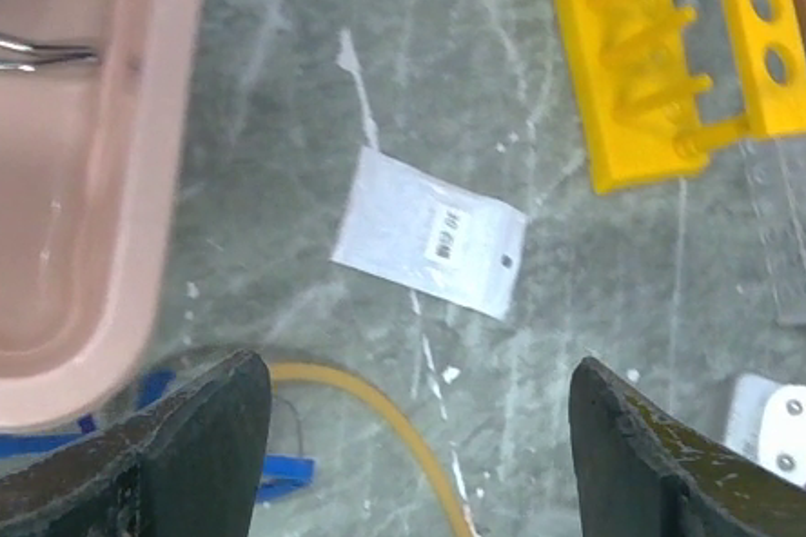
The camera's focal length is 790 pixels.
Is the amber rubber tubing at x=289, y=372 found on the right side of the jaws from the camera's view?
no
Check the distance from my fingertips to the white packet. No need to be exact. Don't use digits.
twenty-four centimetres
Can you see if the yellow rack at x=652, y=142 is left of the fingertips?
no
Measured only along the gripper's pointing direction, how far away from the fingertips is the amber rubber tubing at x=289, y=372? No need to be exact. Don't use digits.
ten centimetres
